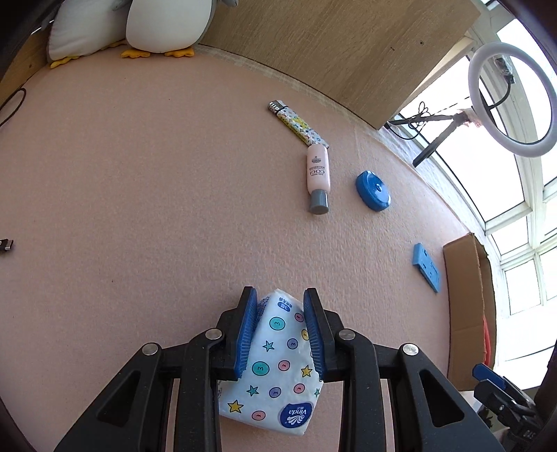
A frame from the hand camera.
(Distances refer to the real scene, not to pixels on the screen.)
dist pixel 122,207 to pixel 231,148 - 0.099m.
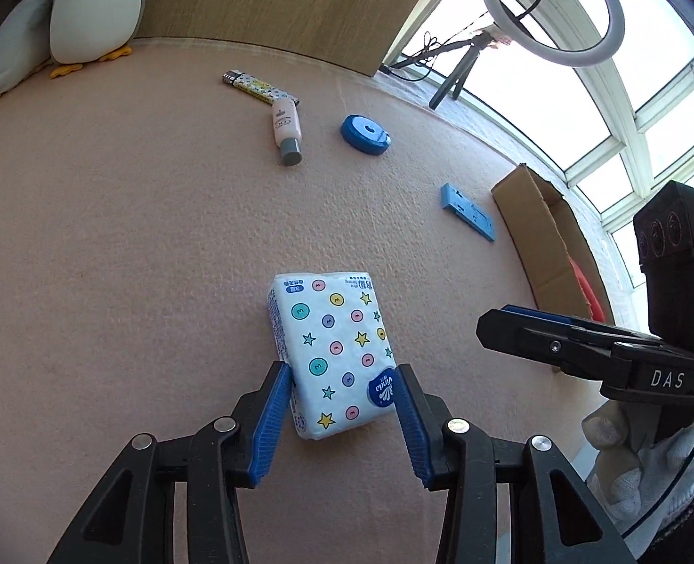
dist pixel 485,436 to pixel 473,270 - 0.203m.
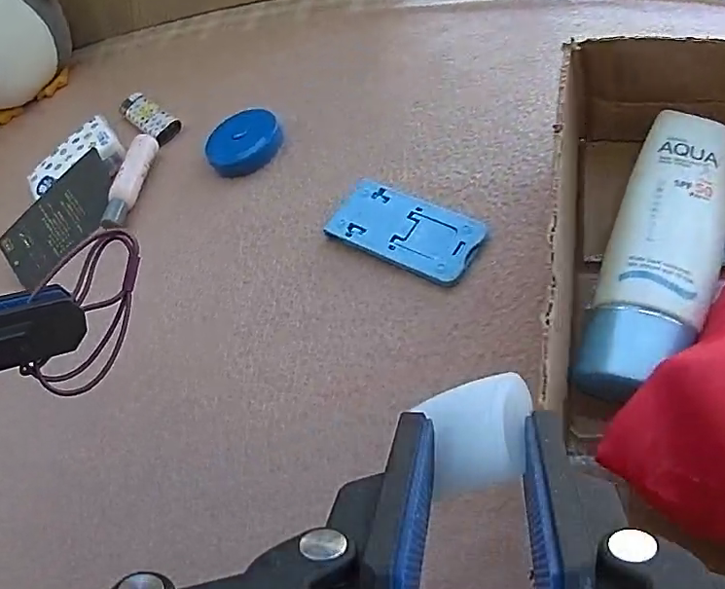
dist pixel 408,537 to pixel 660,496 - 0.113m.
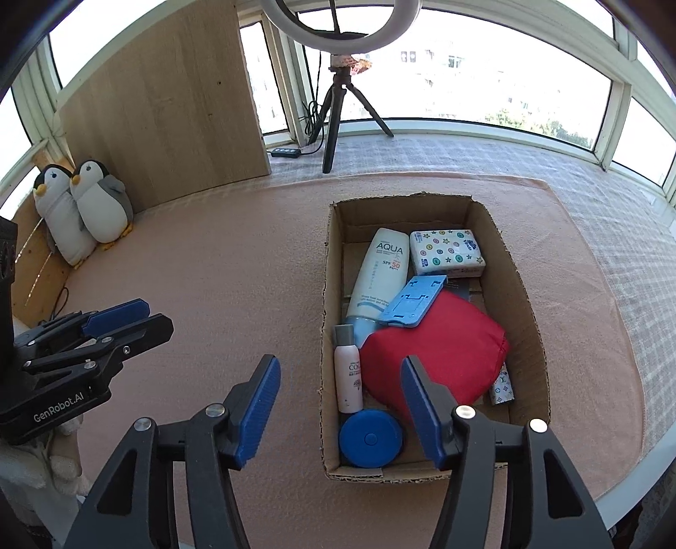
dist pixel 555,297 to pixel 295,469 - 0.340m.
